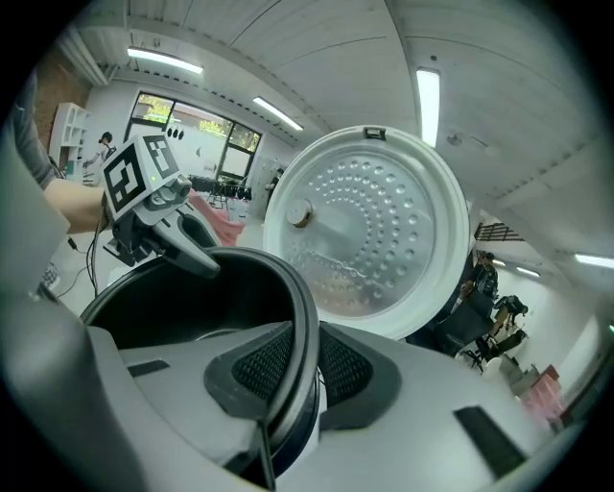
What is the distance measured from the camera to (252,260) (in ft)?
0.443

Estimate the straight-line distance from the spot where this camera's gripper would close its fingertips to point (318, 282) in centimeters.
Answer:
8.9

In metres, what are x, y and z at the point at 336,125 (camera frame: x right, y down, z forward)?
(0.621, -2.715, 2.511)

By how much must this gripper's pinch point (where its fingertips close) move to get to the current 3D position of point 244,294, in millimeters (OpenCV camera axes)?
(-61, -6, 38)

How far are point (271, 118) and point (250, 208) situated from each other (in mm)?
2677

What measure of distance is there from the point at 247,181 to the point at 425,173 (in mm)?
4916

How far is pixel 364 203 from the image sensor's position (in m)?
0.156

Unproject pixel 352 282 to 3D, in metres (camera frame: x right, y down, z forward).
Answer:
(0.053, 0.037, 0.164)

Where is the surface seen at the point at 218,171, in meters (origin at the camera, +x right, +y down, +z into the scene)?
(-2.576, -2.289, 3.463)

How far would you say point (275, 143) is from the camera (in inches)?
154.82

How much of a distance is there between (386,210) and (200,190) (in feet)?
11.007

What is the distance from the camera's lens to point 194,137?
2.554 metres

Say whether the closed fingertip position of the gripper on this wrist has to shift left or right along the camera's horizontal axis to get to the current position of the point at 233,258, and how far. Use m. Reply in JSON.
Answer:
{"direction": "left", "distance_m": 0.070}

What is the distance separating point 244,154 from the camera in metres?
3.662

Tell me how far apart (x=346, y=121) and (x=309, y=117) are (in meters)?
0.760

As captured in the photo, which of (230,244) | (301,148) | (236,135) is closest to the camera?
(230,244)

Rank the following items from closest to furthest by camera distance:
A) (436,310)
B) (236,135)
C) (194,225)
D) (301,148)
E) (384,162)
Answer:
(436,310)
(384,162)
(194,225)
(236,135)
(301,148)

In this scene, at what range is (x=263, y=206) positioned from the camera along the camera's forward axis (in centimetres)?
441.3

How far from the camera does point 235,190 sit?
9.245ft

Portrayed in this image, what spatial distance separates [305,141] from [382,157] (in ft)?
17.036

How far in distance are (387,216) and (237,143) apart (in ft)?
16.172

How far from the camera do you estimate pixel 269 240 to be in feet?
0.797

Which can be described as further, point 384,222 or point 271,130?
point 271,130

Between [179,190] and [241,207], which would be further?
[241,207]

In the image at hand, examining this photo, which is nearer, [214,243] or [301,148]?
[214,243]

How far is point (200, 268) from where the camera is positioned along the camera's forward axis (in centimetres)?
15.1
